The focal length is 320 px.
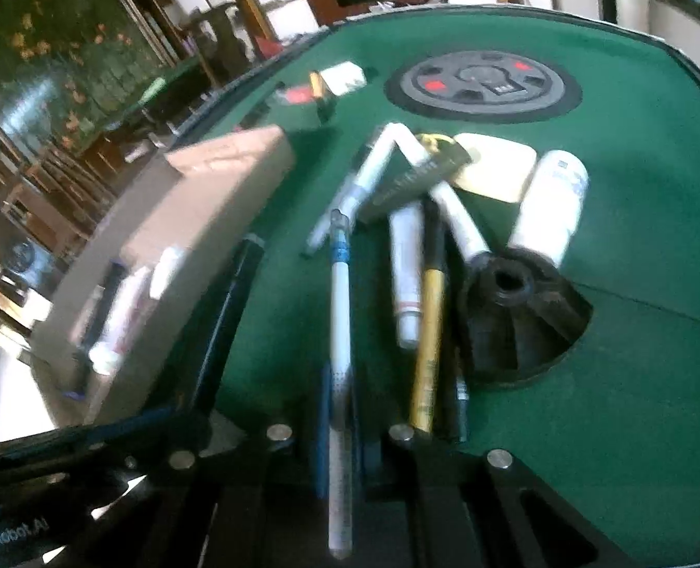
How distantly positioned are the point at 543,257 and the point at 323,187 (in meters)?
0.171

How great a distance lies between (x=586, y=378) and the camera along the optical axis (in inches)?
4.50

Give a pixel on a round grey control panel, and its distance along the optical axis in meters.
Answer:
[482,86], 0.267 meters

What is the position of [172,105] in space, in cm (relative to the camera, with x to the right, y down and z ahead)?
(-98.7, -101.0, 139.1)

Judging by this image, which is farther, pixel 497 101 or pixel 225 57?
pixel 225 57

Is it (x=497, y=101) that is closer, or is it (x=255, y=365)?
(x=255, y=365)

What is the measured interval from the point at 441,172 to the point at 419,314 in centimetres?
8.7

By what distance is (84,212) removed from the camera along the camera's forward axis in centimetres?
146.1

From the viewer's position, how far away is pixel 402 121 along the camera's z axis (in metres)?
0.267

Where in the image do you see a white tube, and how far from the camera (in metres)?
[552, 205], 0.136 metres

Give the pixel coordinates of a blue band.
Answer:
(341, 254)

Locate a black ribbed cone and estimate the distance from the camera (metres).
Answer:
(519,319), 0.120 metres

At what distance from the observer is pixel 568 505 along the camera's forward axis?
0.046 meters

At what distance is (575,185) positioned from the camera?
0.137 metres

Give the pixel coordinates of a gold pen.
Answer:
(429, 335)

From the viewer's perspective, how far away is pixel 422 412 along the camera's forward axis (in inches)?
4.79

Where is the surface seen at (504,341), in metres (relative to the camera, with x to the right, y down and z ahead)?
(0.063, 0.023, 0.119)

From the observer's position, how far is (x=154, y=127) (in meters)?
1.376

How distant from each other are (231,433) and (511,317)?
0.145 metres

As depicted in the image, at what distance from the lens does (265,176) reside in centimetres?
23.9

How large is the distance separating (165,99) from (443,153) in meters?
1.840
